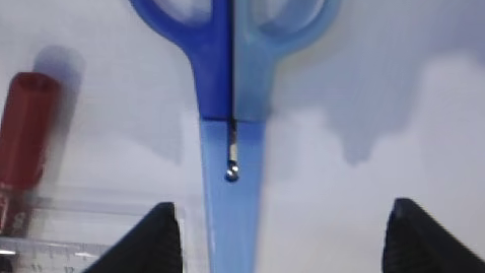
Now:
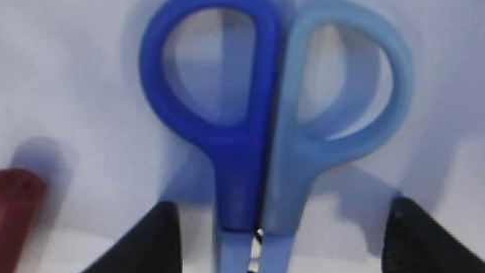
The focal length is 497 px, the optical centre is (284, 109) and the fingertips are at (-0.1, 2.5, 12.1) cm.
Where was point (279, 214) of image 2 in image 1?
[247, 103]
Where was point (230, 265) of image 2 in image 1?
[213, 152]
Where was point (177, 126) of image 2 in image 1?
[158, 29]
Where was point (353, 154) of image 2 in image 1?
[299, 45]
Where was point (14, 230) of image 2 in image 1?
[37, 126]
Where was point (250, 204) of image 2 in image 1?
[223, 95]
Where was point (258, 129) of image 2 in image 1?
[221, 27]
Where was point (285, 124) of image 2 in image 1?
[241, 21]
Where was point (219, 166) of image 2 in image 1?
[195, 63]
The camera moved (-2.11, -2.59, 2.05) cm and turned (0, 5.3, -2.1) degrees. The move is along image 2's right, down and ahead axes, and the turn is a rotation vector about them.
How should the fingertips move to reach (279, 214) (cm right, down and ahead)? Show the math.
In image 1: (247, 103)
Lens distortion: small
Without the rotation = (247, 103) rotated by (0, -5.3, 2.1) degrees = (201, 101)
Shift in y = 101 − 214 = -113 px
Pixels from centre = 101 − 109 = -8 px
Depth = (focal length × move down − pixels from centre × move ahead) ÷ shift = (497 × (-2.59) − (-8) × 2.05) ÷ (-113) = (-1287.23 − (-16.4)) ÷ (-113) = -1270.83 ÷ (-113) = 11.2 cm
Right of the camera = (x − centre x) × depth ÷ focal length = (279 − 284) × 11.2 ÷ 497 = -0.1 cm
Down from the camera = (y − centre y) × depth ÷ focal length = (214 − 109) × 11.2 ÷ 497 = 2.4 cm
Offset = (right, down, depth) − fingertips = (-0.1, 2.4, 11.2) − (-0.1, 2.5, 12.1) = (0.0, -0.1, -0.9) cm
Between the fingers? yes
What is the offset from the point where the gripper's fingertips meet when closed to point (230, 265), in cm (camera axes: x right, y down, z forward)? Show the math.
In image 1: (213, 152)
Lens distortion: small
Without the rotation = (213, 152) rotated by (0, -5.3, 2.1) degrees = (164, 149)
Shift in y = 149 − 265 = -116 px
Pixels from centre = 149 − 109 = 40 px
Depth = (focal length × move down − pixels from centre × move ahead) ÷ shift = (497 × (-2.59) − 40 × 2.05) ÷ (-116) = (-1287.23 − 82) ÷ (-116) = -1369.23 ÷ (-116) = 11.8 cm
Right of the camera = (x − centre x) × depth ÷ focal length = (230 − 284) × 11.8 ÷ 497 = -1.3 cm
Down from the camera = (y − centre y) × depth ÷ focal length = (265 − 109) × 11.8 ÷ 497 = 3.7 cm
Offset = (right, down, depth) − fingertips = (-1.3, 3.7, 11.8) − (-0.1, 2.5, 12.1) = (-1.2, 1.2, -0.3) cm
Between the fingers? yes
